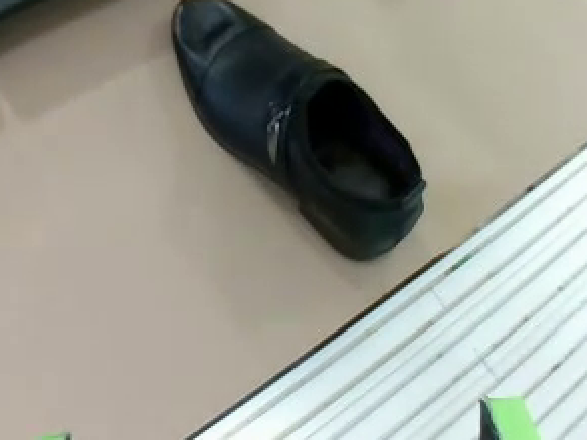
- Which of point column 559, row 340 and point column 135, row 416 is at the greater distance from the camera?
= point column 559, row 340
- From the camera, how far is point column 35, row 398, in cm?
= 49.3
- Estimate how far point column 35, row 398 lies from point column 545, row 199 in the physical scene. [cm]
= 58.6
